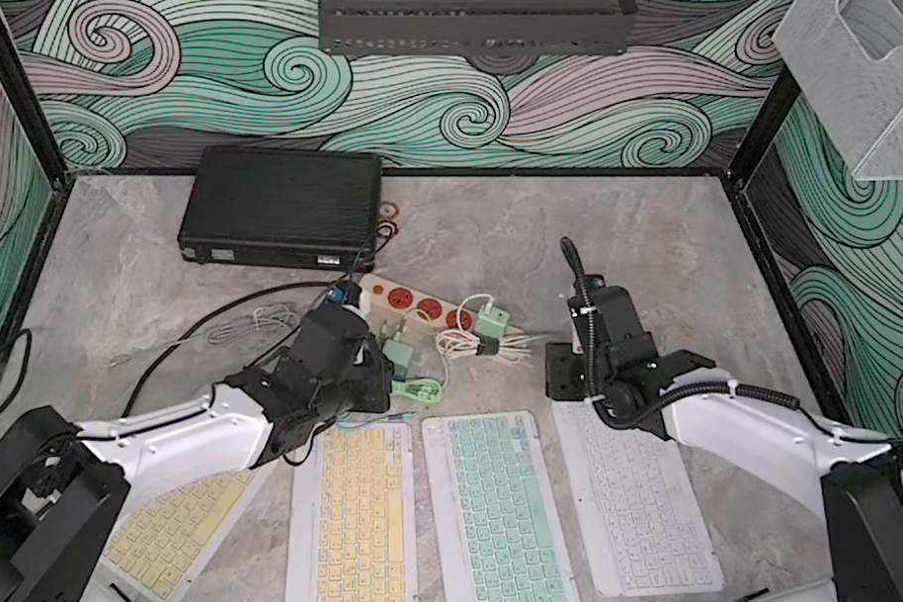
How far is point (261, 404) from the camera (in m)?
0.635
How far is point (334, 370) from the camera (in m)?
0.703
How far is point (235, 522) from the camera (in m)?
0.858
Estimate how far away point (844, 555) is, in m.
0.461
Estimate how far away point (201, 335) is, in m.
1.024
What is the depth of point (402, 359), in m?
0.974
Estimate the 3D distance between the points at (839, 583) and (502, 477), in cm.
45.0
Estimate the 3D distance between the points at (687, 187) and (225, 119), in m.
0.793
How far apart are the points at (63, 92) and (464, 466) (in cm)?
84.6
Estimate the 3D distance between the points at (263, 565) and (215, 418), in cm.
33.8
